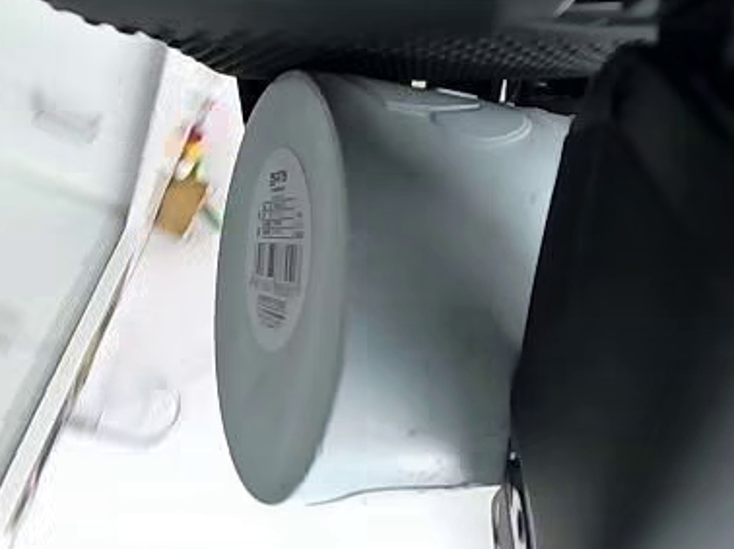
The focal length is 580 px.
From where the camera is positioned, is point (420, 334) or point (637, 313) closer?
point (637, 313)

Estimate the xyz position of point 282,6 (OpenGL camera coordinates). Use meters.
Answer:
(-0.009, 0.028, -0.060)

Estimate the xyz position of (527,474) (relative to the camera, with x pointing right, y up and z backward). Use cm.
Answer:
(2.0, -2.5, -7.3)

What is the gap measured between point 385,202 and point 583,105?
0.029 m

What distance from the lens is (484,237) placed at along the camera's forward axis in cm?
7.9

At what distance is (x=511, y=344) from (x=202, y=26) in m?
0.056

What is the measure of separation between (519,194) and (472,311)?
0.063ft

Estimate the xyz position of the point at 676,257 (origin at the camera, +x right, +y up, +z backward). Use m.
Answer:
(0.026, 0.001, -0.047)

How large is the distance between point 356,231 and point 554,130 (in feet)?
0.129

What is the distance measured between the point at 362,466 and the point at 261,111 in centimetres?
6.2

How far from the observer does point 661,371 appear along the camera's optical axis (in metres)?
0.050

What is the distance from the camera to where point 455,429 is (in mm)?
77

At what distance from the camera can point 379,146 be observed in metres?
0.080

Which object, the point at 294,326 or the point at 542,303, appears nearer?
the point at 542,303

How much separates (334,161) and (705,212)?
0.156 feet

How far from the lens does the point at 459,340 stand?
77 mm

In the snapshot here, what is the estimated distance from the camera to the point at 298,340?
0.085m

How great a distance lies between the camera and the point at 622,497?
57 mm

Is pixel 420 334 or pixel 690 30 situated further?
pixel 420 334

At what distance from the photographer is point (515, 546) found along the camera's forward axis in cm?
7.4

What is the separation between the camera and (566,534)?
65 millimetres
